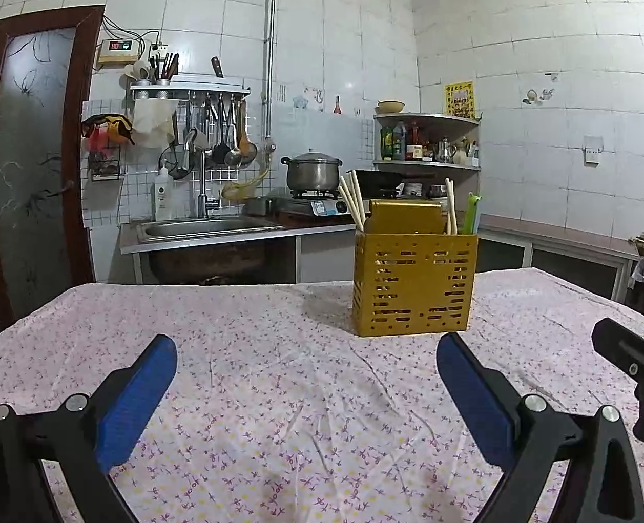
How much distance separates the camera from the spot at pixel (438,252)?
0.371 meters
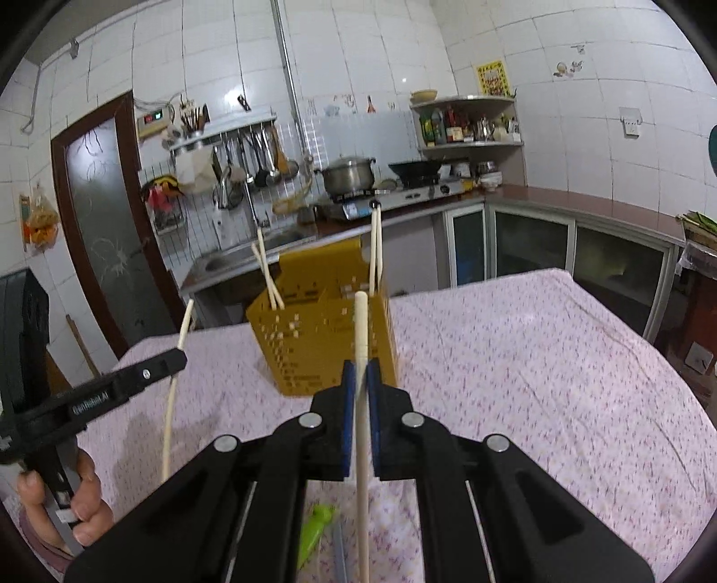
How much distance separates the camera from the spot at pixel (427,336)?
0.391 meters
